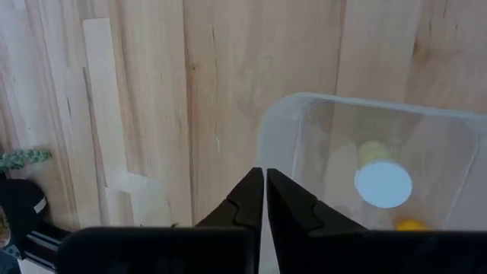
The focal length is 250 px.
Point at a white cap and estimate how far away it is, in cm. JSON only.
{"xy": [383, 179], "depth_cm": 13.6}
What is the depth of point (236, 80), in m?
0.223
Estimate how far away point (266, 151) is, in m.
0.229
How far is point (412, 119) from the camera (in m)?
0.180
